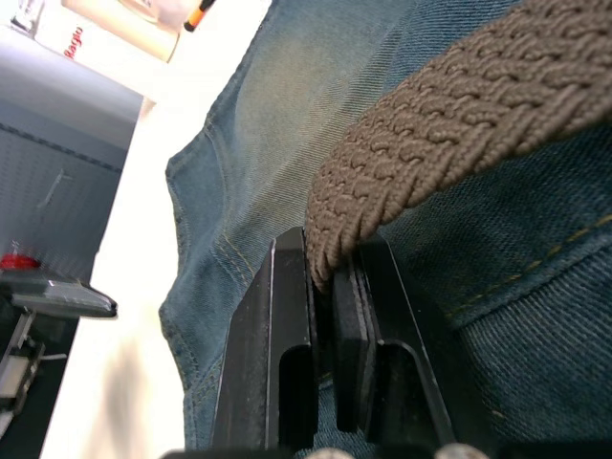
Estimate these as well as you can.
Input: What is the distance between the camera and the spot at 599,152?
Options: 0.4 in | 0.7 in | 2.6 in | 1.4 in
Output: 2.6 in
Input: What is the distance between the camera and the spot at 489,353?
Options: 1.9 in | 3.0 in
Output: 3.0 in
Input: What is the distance between the camera and the spot at 209,190?
Options: 15.6 in | 10.5 in
Output: 10.5 in
Input: What is the distance between the camera and the spot at 192,412?
Options: 4.0 in | 10.6 in | 6.5 in | 17.1 in
Output: 6.5 in
Input: What is the distance between the camera and the spot at 529,229?
Options: 6.2 in | 3.0 in | 12.9 in
Output: 3.0 in
Input: What is the distance between the camera and the spot at 402,56?
Options: 2.7 in | 5.1 in
Output: 5.1 in
Input: Based on this photo, what's the distance between the spot at 192,412 and the spot at 489,353?
Options: 3.2 in | 5.4 in
Output: 5.4 in
